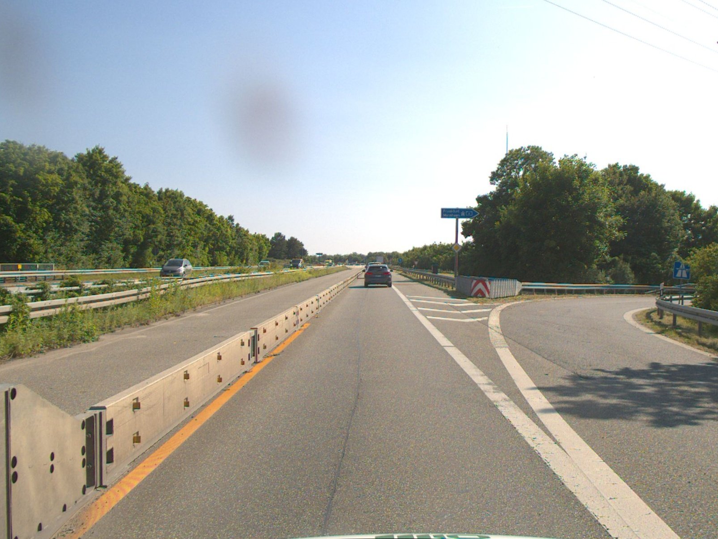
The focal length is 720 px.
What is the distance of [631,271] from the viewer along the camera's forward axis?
6668 centimetres

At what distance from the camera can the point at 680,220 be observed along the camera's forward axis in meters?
69.3

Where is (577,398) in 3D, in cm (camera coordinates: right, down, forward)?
(261, 147, 856)

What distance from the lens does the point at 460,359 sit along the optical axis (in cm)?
1194

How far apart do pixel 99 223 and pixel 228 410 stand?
60.7m

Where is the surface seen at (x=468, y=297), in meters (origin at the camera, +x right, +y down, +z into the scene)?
(4.89, 1.17, 32.02)

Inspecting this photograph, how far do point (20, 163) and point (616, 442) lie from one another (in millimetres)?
51399

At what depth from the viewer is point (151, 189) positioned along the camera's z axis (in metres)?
80.1

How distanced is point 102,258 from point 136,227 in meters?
10.4

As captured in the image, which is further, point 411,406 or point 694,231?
point 694,231

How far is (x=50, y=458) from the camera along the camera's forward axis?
14.1 feet

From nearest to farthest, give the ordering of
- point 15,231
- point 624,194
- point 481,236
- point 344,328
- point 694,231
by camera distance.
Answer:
point 344,328
point 15,231
point 481,236
point 624,194
point 694,231

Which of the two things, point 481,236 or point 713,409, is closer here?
point 713,409

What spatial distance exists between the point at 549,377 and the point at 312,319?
11359 mm

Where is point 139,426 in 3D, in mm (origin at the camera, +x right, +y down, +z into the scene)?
(-1721, 1180, 5801)

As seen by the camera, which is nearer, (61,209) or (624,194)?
(61,209)

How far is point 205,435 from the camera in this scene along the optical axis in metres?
6.65

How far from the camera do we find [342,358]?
39.5ft

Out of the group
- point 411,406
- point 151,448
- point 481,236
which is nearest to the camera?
point 151,448

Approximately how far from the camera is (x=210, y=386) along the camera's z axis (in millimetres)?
8140

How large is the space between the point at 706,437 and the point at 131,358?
367 inches

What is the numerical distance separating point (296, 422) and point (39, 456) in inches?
129

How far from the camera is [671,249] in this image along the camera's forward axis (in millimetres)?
67628
